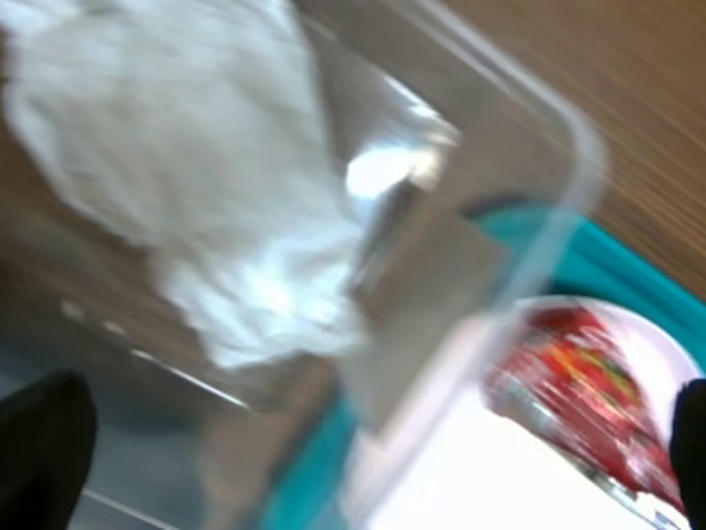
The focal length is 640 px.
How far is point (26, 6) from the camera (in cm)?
22.4
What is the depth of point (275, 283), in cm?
25.1
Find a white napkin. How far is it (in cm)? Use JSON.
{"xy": [163, 108], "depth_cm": 23.0}
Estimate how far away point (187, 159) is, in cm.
23.4
